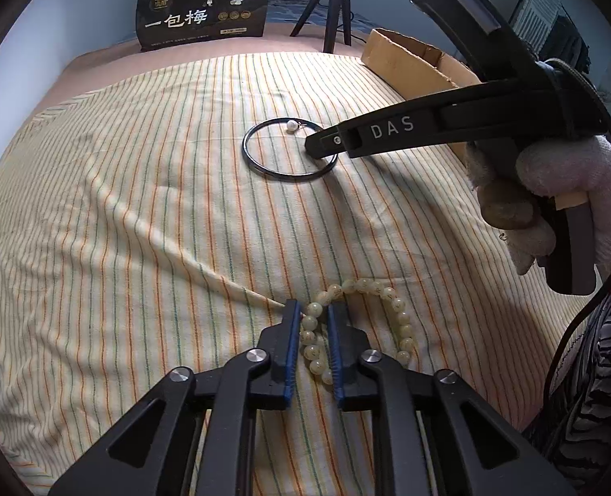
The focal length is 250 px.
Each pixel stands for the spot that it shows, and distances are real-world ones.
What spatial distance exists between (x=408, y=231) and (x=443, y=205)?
0.160 ft

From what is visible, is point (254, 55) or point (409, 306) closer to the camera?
point (409, 306)

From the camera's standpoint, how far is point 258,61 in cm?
24.7

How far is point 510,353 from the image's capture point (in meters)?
0.121

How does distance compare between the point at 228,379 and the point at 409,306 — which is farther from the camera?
the point at 409,306

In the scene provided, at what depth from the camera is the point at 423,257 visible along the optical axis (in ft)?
0.473

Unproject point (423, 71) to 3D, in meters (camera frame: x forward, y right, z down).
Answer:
(0.195, 0.126, -0.191)

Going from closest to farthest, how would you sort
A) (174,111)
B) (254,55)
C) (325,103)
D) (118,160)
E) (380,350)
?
(380,350)
(118,160)
(174,111)
(325,103)
(254,55)

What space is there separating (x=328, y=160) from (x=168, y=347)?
0.506 feet

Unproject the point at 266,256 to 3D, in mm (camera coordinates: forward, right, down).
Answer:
(130, -21, 4)

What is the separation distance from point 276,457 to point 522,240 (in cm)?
17.0

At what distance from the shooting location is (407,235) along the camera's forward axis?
0.150 meters

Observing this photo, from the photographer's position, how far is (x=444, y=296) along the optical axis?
13.4cm

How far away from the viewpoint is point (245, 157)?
0.523 feet

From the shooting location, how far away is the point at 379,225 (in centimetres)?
14.9

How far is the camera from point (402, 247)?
0.477 ft

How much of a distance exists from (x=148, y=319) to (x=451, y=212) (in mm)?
212
